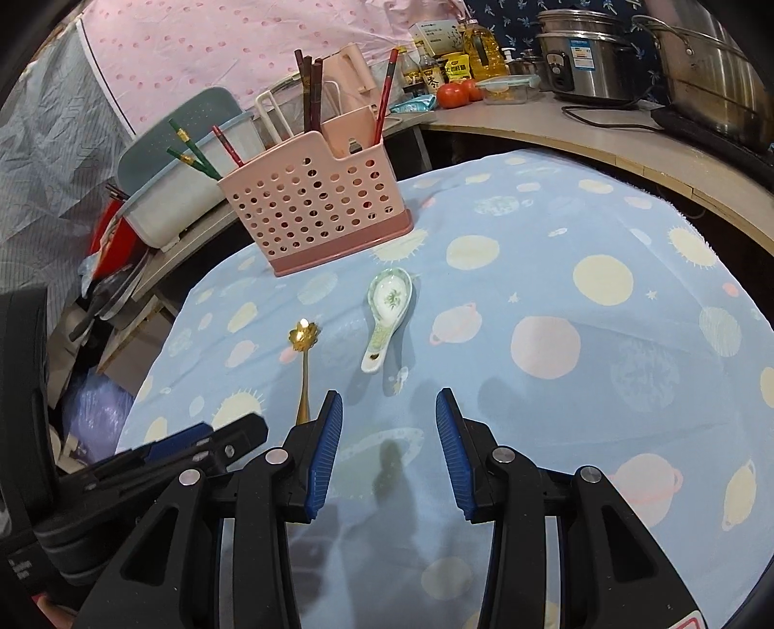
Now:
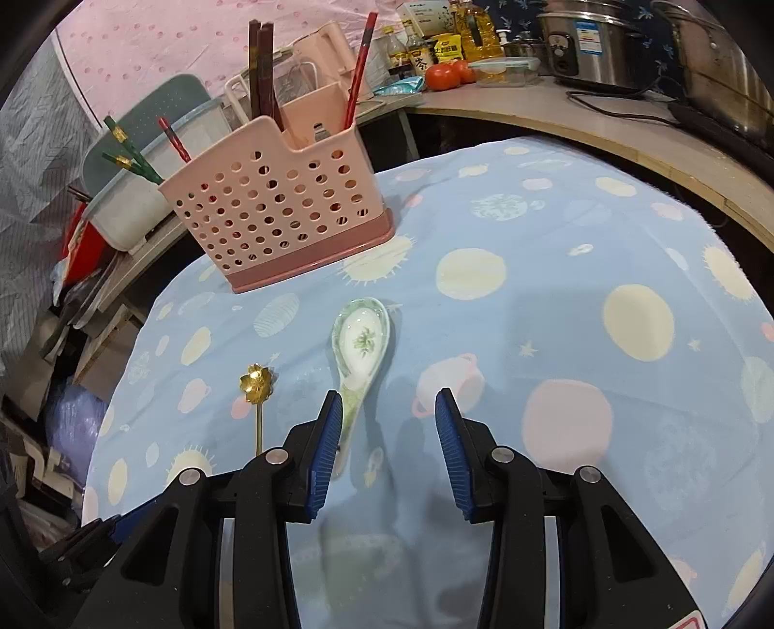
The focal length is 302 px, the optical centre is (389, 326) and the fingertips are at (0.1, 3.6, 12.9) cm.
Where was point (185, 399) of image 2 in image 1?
[232, 357]
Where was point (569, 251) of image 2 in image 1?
[548, 234]
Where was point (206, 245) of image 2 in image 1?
[255, 233]
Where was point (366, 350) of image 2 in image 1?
[394, 304]
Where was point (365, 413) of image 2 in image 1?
[393, 343]
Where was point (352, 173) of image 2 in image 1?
[381, 179]
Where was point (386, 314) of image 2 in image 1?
[410, 279]
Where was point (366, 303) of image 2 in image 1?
[394, 272]
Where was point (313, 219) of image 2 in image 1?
[349, 214]
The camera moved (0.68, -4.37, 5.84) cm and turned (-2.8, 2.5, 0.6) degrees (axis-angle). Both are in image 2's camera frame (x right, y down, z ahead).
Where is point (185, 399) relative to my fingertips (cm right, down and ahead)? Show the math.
Match in image 1: (232, 357)
Lens distortion: too large to triangulate
Depth: about 21.4 cm
Right of the camera: about -17.9 cm
Down from the camera: about 6.4 cm
From the fingertips = (right, down, depth) - fingertips = (-17.9, 6.4, 21.4) - (0.1, 3.6, 12.9) = (-18.0, 2.8, 8.5) cm
Would closing now pinch that exact spot? no
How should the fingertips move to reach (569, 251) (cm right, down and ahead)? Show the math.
Match in image 1: (548, 234)
Lens distortion: large, but it has little effect on this depth
Corrected for the turn = (548, 234) rotated by (2.8, -2.5, -0.6) degrees = (533, 218)
Shift in x = 533 - 569 = -36 px
Pixels from centre = 533 - 389 = 144 px
Depth = (focal length * move right - pixels from centre * move ahead) / shift = (302 * 0.68 - 144 * 5.84) / (-36) = (205.36 - 840.96) / (-36) = -635.6 / (-36) = 17.7 cm
Right of the camera: about 12.5 cm
Down from the camera: about -5.1 cm
From the fingertips = (right, down, depth) - fingertips = (12.5, -5.1, 17.7) - (0.1, 3.6, 12.9) = (12.4, -8.7, 4.8) cm
Would closing now pinch that exact spot? no
